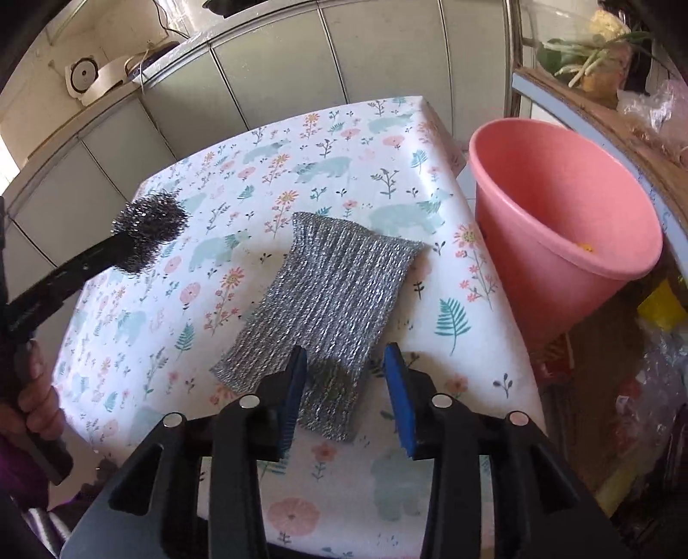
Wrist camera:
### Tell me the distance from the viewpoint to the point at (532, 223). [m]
0.142

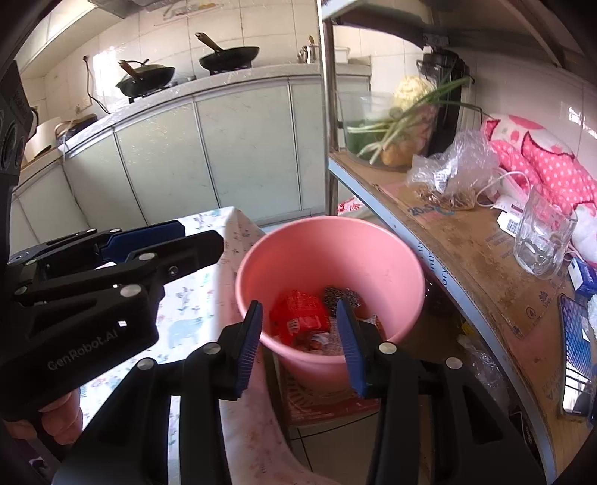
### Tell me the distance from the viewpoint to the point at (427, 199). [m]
0.309

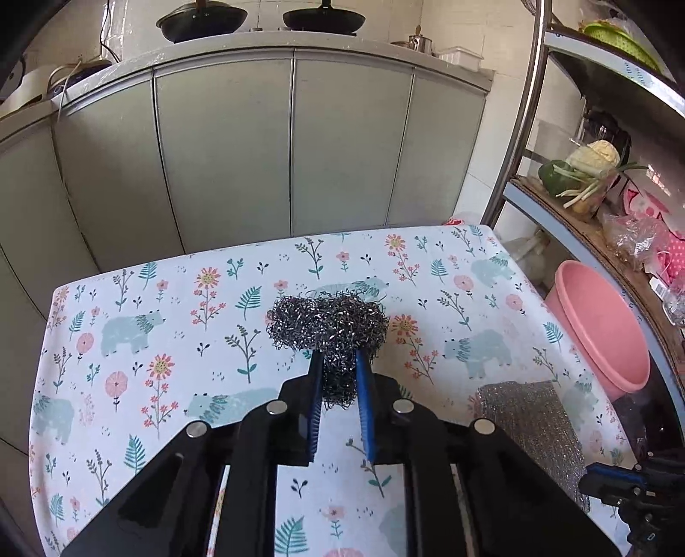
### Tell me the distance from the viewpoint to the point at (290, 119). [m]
0.646

